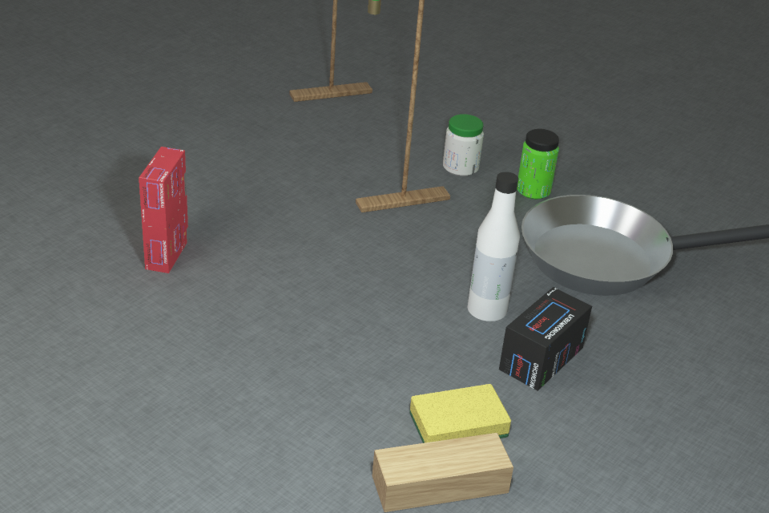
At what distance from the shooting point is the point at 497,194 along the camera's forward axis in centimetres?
156.2

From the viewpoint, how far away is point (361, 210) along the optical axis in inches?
73.70

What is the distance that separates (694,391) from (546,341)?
9.23 inches

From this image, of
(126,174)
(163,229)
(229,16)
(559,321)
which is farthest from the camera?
(229,16)

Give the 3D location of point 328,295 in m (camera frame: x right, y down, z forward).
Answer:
(-0.083, 0.058, 1.691)

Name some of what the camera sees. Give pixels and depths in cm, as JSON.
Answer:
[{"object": "sponge", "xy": [459, 414], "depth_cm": 145.9}, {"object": "jar", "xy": [537, 163], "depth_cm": 190.0}]

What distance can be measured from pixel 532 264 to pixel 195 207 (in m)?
0.56

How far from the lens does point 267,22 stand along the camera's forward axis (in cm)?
245.7

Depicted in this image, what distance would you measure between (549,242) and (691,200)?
0.31 meters

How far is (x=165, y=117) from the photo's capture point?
209.0 cm

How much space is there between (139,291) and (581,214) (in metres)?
0.73

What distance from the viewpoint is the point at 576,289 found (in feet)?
5.70

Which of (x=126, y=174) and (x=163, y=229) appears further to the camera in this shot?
(x=126, y=174)

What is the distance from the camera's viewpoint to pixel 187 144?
6.614ft

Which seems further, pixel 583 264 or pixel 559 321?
pixel 583 264

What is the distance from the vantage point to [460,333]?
1639mm

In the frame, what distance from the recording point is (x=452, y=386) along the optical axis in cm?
154.6

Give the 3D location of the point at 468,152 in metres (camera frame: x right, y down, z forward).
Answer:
(0.145, -0.180, 1.959)
